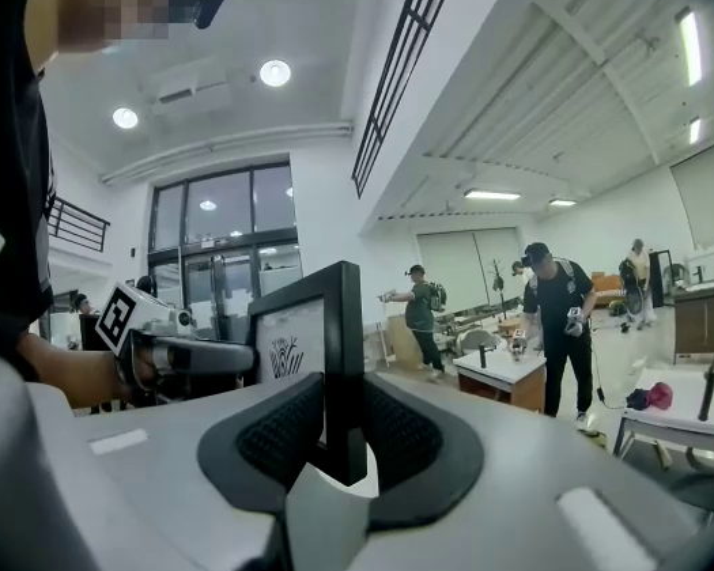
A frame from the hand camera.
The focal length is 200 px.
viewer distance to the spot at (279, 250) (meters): 3.98
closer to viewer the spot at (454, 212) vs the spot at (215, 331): spot at (215, 331)
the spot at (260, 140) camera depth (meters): 3.52
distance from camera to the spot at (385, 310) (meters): 3.99
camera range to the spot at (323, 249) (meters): 3.85
